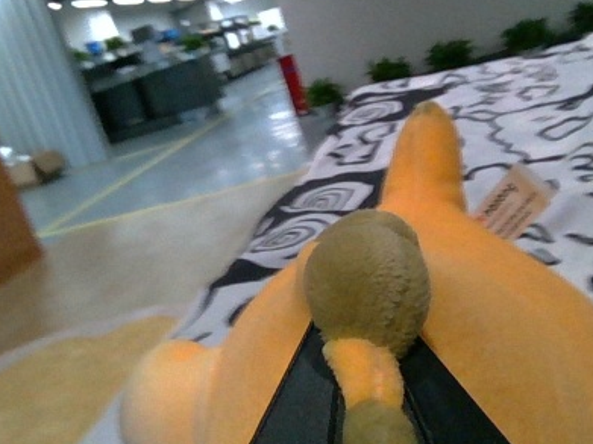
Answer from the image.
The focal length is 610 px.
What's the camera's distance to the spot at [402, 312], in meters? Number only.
0.086

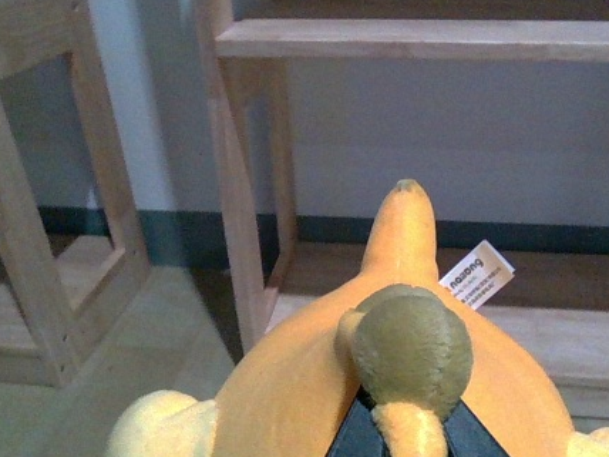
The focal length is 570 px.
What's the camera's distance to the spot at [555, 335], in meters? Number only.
0.763

